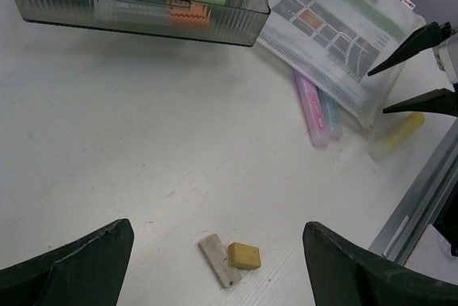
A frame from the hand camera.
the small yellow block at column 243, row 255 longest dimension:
0.034 m
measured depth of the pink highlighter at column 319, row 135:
0.407 m
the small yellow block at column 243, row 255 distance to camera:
0.316 m
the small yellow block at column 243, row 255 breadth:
0.023 m
